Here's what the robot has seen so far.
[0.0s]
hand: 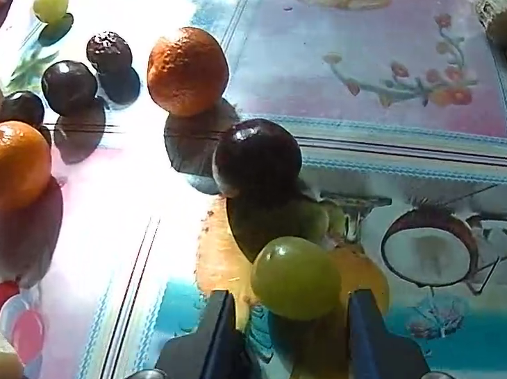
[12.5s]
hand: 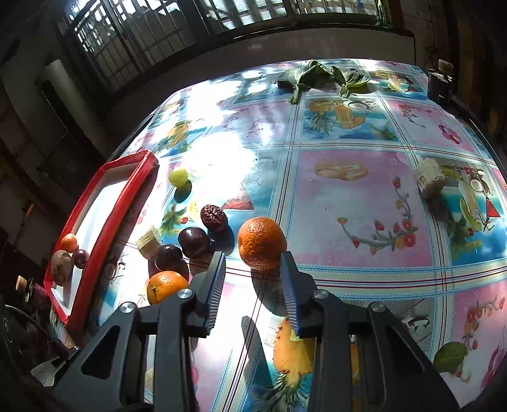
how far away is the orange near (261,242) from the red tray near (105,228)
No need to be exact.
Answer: Approx. 8 inches
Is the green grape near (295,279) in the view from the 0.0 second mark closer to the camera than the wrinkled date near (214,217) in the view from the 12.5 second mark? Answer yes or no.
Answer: Yes
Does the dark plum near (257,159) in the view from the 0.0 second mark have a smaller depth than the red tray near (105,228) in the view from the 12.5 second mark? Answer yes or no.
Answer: Yes
